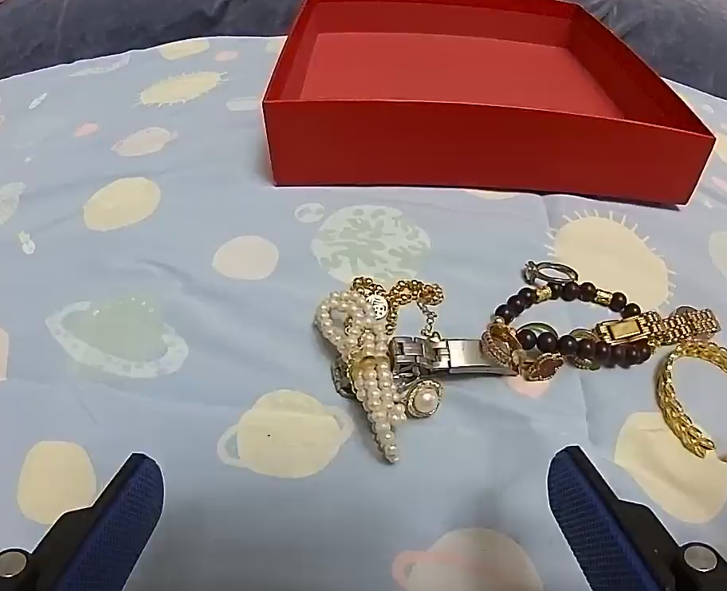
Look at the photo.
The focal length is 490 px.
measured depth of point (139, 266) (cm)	21
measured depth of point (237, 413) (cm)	16
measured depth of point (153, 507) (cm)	10
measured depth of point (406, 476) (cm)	15
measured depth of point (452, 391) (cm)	17
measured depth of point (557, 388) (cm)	17
